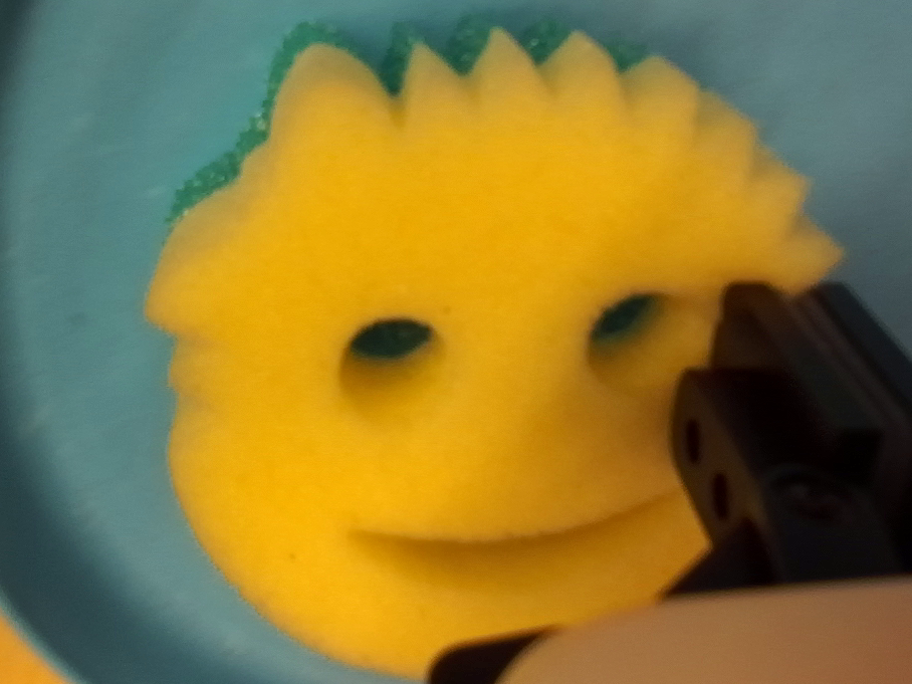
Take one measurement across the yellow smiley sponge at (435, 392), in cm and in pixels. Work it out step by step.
True span ≈ 10.0 cm
Opposite edges: (317, 649), (597, 42)
Apparent span = √((597 - 317)² + (649 - 42)²) = 668 px
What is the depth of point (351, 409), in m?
0.153
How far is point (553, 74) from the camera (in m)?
0.138
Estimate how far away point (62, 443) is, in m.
0.190
